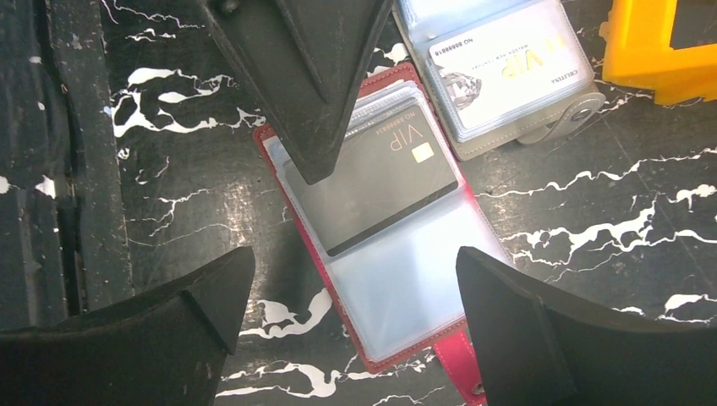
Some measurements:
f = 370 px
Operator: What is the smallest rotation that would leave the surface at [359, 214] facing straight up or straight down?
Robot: around 1°
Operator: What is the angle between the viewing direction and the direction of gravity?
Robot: around 5°
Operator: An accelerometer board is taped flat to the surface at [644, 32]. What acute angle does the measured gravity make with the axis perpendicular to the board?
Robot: around 42°
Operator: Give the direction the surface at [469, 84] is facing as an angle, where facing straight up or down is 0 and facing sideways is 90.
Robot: around 2°
